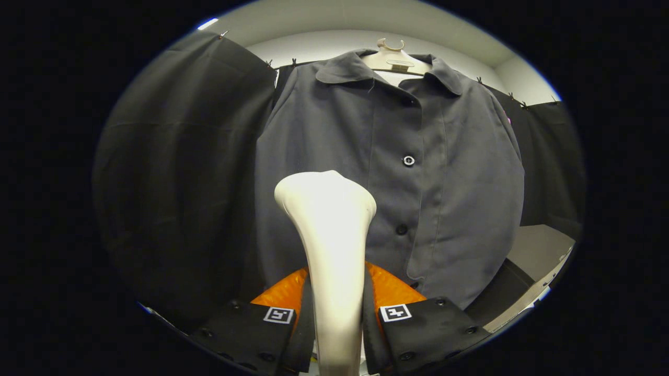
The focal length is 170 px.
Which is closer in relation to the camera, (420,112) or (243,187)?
(420,112)

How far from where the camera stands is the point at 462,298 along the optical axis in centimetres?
18.1

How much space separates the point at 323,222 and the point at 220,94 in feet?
2.801

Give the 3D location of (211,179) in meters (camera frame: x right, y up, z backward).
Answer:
(-0.528, 0.071, -0.556)

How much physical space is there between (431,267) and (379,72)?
365mm

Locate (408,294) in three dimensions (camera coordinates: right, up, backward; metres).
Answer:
(0.042, -0.070, -0.081)

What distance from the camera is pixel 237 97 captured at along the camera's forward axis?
2.022 feet

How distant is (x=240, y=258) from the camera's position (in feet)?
2.373

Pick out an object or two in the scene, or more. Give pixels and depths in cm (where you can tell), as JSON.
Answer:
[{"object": "dark grey buttoned shirt", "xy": [418, 172], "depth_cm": 19.4}, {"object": "garment steamer", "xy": [329, 219], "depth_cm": 12.2}, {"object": "pale hanger", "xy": [393, 56]}, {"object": "grey tabletop", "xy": [538, 250]}]

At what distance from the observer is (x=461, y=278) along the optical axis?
0.189m

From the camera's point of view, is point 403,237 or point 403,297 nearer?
point 403,297

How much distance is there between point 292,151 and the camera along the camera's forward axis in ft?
0.728

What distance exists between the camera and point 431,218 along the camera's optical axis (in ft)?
0.641

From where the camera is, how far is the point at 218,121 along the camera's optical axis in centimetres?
54.2

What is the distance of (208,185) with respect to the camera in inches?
21.47

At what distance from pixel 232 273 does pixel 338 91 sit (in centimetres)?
94.9

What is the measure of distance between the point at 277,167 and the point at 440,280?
304 millimetres

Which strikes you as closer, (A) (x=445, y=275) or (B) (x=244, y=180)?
(A) (x=445, y=275)
